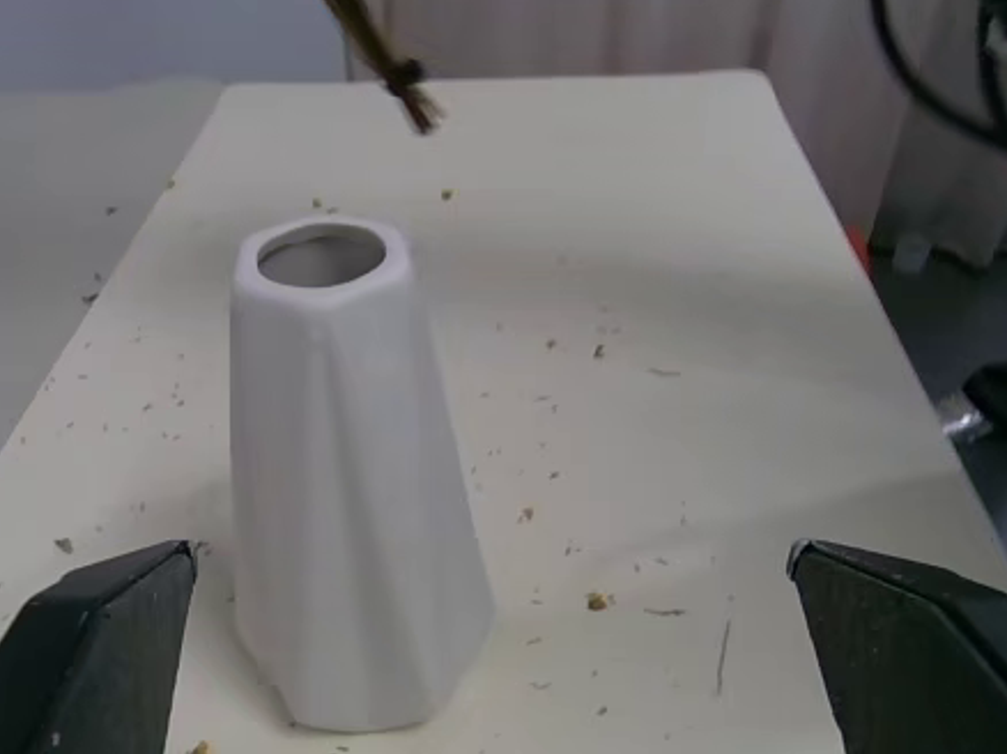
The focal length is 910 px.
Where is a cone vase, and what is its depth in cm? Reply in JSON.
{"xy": [348, 479], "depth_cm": 21.8}
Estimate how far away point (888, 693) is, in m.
0.09
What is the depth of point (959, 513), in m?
0.32
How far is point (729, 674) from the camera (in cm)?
28.0
